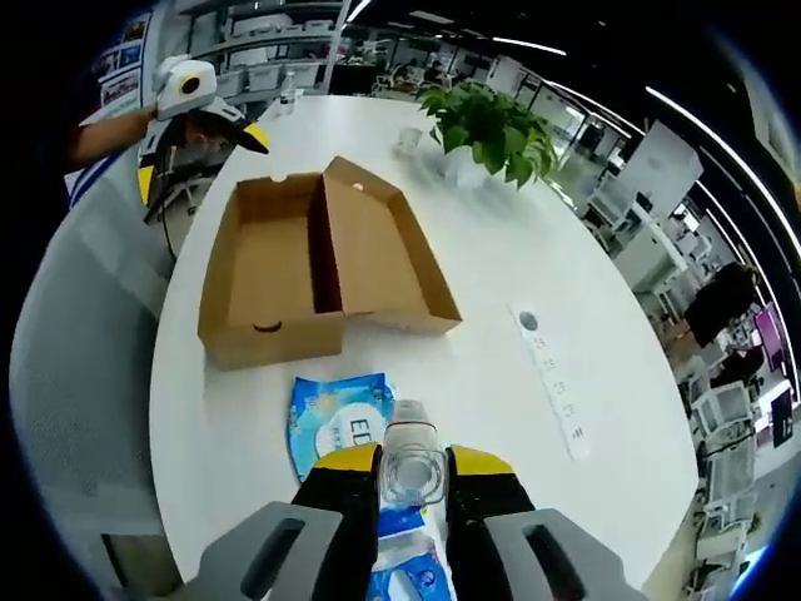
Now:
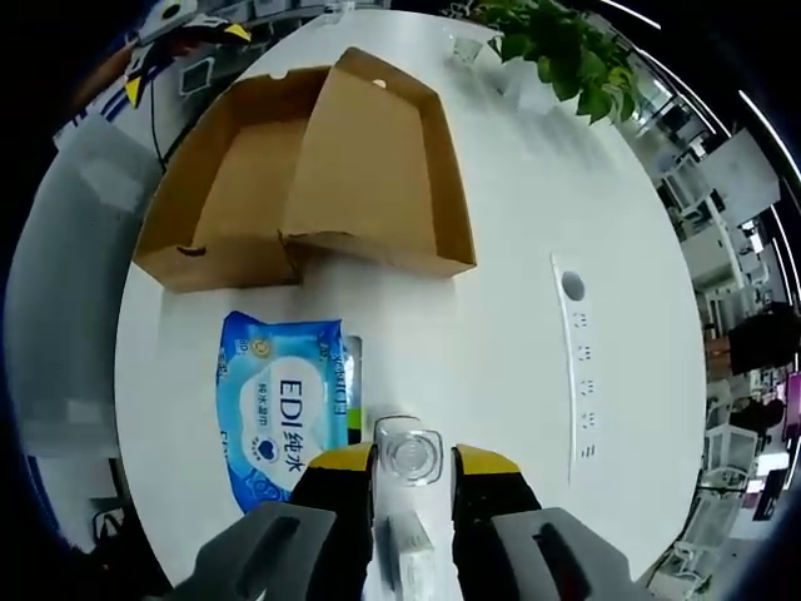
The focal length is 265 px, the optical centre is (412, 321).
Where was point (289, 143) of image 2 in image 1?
[296, 237]
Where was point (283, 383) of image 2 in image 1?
[352, 423]
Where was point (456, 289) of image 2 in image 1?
[450, 341]
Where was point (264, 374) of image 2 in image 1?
[335, 420]
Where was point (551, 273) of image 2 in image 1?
[510, 316]
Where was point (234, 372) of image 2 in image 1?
[305, 424]
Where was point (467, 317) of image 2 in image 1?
[461, 357]
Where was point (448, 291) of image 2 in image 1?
[445, 343]
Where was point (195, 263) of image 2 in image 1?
[264, 339]
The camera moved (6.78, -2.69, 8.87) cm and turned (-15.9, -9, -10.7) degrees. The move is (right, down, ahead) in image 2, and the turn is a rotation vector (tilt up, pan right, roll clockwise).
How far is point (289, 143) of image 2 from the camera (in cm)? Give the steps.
In image 1: (296, 237)
Lens distortion: too large to triangulate
Estimated depth ~ 26.7 cm
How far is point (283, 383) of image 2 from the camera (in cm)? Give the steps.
In image 1: (352, 423)
Lens distortion: too large to triangulate
Estimated depth ~ 18.1 cm
